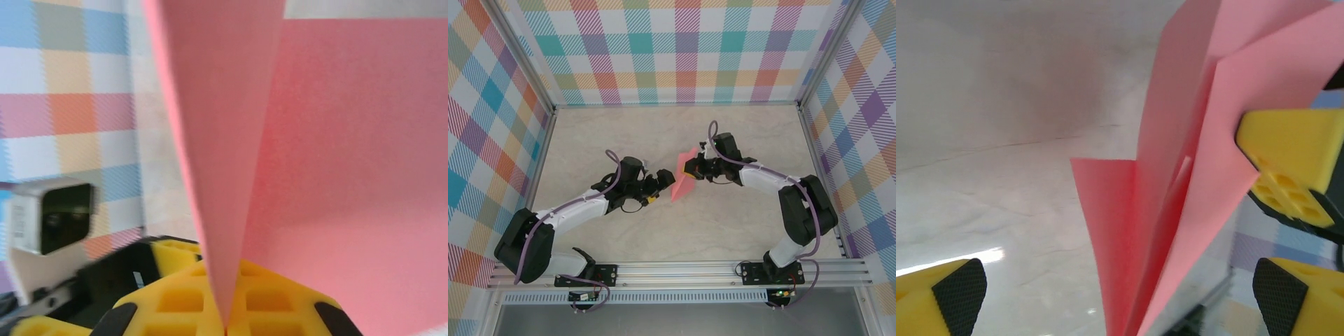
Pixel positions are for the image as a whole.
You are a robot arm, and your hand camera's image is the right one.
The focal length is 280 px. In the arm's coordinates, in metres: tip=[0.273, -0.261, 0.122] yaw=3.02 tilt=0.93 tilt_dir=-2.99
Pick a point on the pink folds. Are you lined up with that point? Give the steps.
Pink folds: pixel (1176, 210)
Going straight down, the gripper lands at: (971, 205)
Error right in the picture ≈ 0.033 m
Error up in the picture ≈ 0.013 m
Picture right, in the arm's axes = (cos(yaw), sin(yaw)) = (cos(3.02), sin(3.02)) = (-0.993, 0.121)
Picture up, in the arm's axes = (-sin(yaw), cos(yaw)) = (-0.121, -0.993)
Move = error right * picture right + error up * picture up = 0.033 * (-0.993, 0.121) + 0.013 * (-0.121, -0.993) = (-0.034, -0.009) m
New position = tip + move = (0.273, -0.261) + (-0.034, -0.009) = (0.239, -0.270) m
Length of the move = sqrt((-0.034)^2 + (-0.009)^2) = 0.035 m
Lined up (within 0.02 m)? 0.035 >= 0.02, so no
